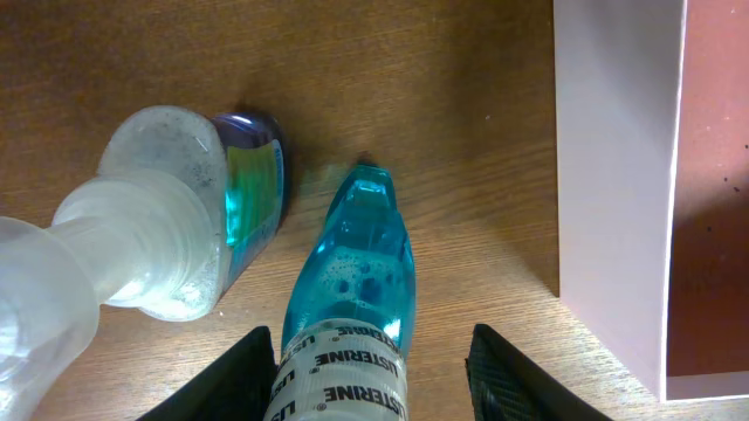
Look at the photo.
required lateral move for the bottle at (159, 232) ... left
Up or down in image to aim the gripper at the bottle at (159, 232) ... up
depth at the bottle at (159, 232) ... 4 in
